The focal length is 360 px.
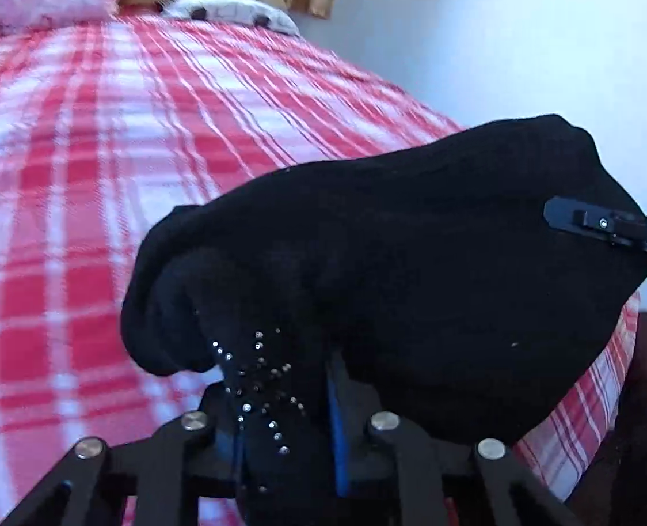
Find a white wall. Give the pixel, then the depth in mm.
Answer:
[532, 14], 1066 mm

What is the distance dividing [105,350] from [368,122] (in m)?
0.48

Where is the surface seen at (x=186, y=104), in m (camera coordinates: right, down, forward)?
(-0.154, -0.184, 0.358)

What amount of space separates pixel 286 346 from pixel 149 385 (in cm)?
7.7

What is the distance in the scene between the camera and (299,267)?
0.12 meters

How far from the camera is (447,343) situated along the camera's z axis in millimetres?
129

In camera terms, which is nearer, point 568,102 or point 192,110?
point 192,110

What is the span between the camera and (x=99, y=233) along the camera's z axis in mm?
184

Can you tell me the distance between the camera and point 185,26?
0.83 metres

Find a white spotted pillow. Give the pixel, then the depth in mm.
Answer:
[229, 11], 1029 mm

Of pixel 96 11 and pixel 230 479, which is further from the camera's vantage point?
pixel 96 11

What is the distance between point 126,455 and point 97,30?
0.99 m

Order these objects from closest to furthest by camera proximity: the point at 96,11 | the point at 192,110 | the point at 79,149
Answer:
1. the point at 79,149
2. the point at 192,110
3. the point at 96,11

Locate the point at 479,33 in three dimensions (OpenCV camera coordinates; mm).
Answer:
(758, -1067, 1290)

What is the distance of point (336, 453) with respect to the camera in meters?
0.07

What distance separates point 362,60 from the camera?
6.111 feet

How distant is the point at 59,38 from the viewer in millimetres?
519

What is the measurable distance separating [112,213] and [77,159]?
7.9cm

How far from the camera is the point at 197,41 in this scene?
67.5 centimetres

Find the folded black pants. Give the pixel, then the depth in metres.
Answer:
(415,275), 0.134 metres
